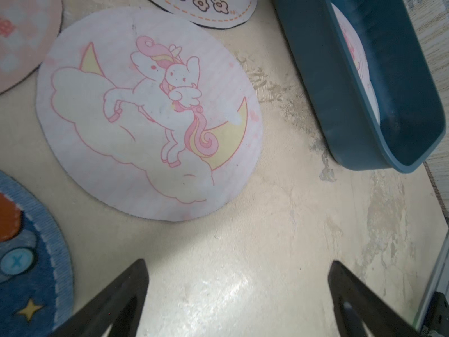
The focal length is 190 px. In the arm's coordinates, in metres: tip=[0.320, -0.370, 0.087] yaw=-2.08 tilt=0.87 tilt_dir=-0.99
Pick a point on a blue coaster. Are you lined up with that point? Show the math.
Blue coaster: pixel (28, 290)
Spot straight below the gripper: (203, 252)
Gap right in the image: about -0.098 m
Gap up in the image: about -0.013 m
Image right, in the arm's axes = (cos(yaw), sin(yaw)) = (cos(-2.08), sin(-2.08)) = (-0.487, -0.873)
Image up, in the arm's axes = (-sin(yaw), cos(yaw)) = (0.873, -0.487)
Move = gap right * image right + gap up * image up = -0.098 * (-0.487, -0.873) + (-0.013) * (0.873, -0.487) = (0.036, 0.092) m
Goal = tip + move = (0.320, -0.370) + (0.036, 0.092) = (0.356, -0.278) m
Length of the move = sqrt(0.036^2 + 0.092^2) = 0.099 m
Lined up (within 0.02 m)? 0.099 >= 0.02, so no
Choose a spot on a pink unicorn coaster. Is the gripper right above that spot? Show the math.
Pink unicorn coaster: pixel (148, 104)
Spot straight below the gripper: (203, 252)
Gap right in the image: about -0.054 m
Gap up in the image: about 0.107 m
Image right, in the arm's axes = (cos(yaw), sin(yaw)) = (cos(-2.08), sin(-2.08)) = (-0.487, -0.873)
Image up, in the arm's axes = (-sin(yaw), cos(yaw)) = (0.873, -0.487)
Move = gap right * image right + gap up * image up = -0.054 * (-0.487, -0.873) + 0.107 * (0.873, -0.487) = (0.120, -0.005) m
Goal = tip + move = (0.320, -0.370) + (0.120, -0.005) = (0.440, -0.375) m
Length of the move = sqrt(0.120^2 + (-0.005)^2) = 0.120 m
Lined up (within 0.02 m)? 0.120 >= 0.02, so no
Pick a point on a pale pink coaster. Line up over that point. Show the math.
Pale pink coaster: pixel (20, 25)
Spot straight below the gripper: (203, 252)
Gap right in the image: about -0.132 m
Gap up in the image: about 0.137 m
Image right, in the arm's axes = (cos(yaw), sin(yaw)) = (cos(-2.08), sin(-2.08)) = (-0.487, -0.873)
Image up, in the arm's axes = (-sin(yaw), cos(yaw)) = (0.873, -0.487)
Move = gap right * image right + gap up * image up = -0.132 * (-0.487, -0.873) + 0.137 * (0.873, -0.487) = (0.184, 0.049) m
Goal = tip + move = (0.320, -0.370) + (0.184, 0.049) = (0.504, -0.321) m
Length of the move = sqrt(0.184^2 + 0.049^2) = 0.190 m
Already lined up (within 0.02 m)? 0.190 >= 0.02, so no
